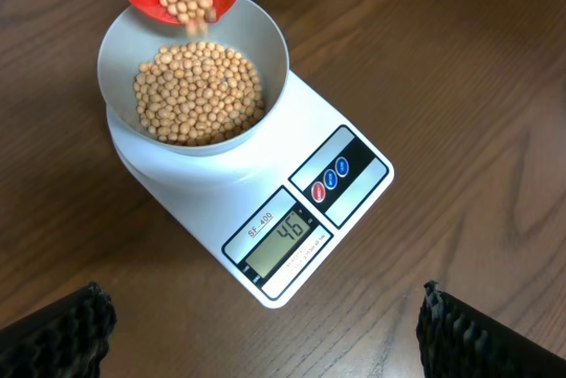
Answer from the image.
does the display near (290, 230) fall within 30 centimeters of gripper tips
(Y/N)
Y.
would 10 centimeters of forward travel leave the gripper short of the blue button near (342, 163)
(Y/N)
Y.
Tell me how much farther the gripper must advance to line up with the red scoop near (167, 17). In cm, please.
~15.7 centimeters.
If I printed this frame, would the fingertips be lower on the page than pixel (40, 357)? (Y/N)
N.
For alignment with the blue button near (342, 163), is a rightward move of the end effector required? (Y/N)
Y.
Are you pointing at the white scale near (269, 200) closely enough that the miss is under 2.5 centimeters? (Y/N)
N.
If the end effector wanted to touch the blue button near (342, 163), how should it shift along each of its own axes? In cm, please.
Right: 5.8 centimeters, down: 3.0 centimeters, forward: 18.4 centimeters.
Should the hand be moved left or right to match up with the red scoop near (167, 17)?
Left.
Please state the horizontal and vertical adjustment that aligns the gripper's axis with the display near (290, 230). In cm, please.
Right: 1.6 centimeters, down: 6.8 centimeters.
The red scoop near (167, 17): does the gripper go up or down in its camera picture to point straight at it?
Up.
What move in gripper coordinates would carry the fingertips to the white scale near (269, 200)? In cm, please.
Right: 0.1 centimeters, down: 4.9 centimeters, forward: 15.7 centimeters.
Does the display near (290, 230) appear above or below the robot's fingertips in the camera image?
Above.
